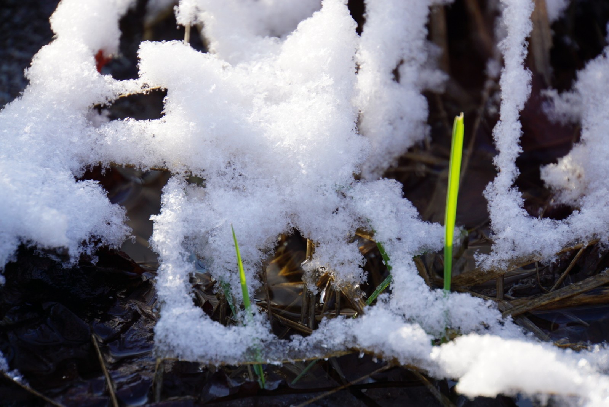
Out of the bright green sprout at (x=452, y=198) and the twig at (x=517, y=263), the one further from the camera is the twig.
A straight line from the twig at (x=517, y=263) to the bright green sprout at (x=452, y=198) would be 6.2 cm long.
